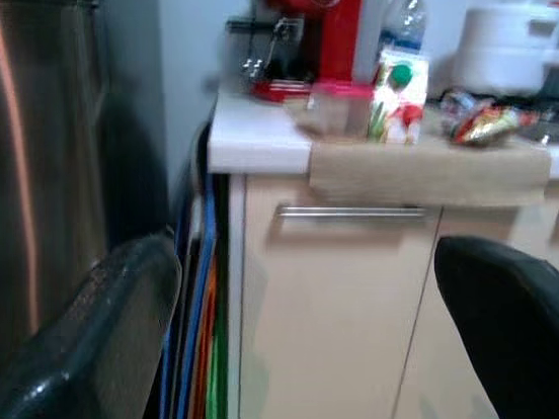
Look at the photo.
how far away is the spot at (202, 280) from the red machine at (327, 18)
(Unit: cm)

54.4 cm

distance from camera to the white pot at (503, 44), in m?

0.808 m

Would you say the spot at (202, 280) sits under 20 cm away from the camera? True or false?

False

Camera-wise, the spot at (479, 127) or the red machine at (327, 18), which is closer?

The spot at (479, 127)

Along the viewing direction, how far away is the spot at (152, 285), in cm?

8.3 cm

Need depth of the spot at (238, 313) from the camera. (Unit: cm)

65.3 cm

